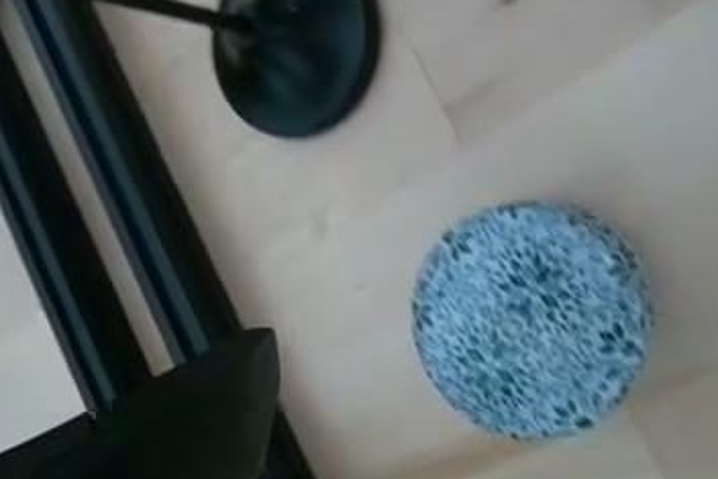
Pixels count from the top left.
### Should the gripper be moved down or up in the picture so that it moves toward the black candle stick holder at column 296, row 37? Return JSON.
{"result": "up"}

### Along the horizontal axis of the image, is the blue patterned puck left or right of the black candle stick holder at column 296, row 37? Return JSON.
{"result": "right"}

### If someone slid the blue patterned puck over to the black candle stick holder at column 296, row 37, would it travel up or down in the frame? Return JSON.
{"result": "up"}

